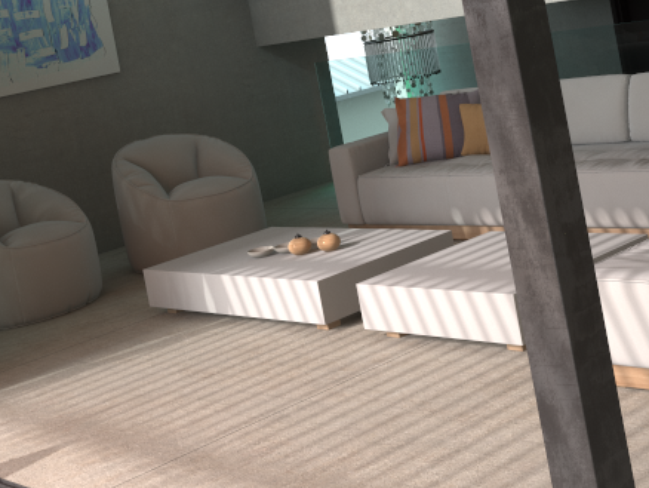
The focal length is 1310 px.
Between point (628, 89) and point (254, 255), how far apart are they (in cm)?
229

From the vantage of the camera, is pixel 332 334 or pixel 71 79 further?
pixel 71 79

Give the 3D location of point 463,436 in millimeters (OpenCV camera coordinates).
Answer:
(455, 620, 4490)

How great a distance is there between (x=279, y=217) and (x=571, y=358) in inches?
268

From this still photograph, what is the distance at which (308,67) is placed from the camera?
10631 mm

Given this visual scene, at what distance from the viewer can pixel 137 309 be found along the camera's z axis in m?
7.38

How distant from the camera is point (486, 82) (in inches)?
108

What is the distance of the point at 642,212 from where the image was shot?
21.2 feet

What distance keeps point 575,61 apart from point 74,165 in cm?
354

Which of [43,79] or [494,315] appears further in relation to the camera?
[43,79]

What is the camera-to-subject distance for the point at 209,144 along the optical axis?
8747mm

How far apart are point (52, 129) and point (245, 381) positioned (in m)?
4.09

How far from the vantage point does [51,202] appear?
8014 mm

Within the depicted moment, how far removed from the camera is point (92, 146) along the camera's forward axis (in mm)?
9346

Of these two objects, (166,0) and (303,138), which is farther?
(303,138)

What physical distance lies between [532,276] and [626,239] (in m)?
3.00

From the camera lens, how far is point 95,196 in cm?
938

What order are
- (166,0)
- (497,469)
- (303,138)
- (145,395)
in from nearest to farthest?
(497,469) → (145,395) → (166,0) → (303,138)

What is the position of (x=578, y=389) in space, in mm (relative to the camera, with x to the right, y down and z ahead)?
(522, 291, 2791)

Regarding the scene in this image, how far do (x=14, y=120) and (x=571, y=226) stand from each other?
6.75 m

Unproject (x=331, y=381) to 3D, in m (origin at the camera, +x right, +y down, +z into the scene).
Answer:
(0.03, 0.53, 5.36)

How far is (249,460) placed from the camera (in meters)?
4.66

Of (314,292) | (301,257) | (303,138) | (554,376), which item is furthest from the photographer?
(303,138)
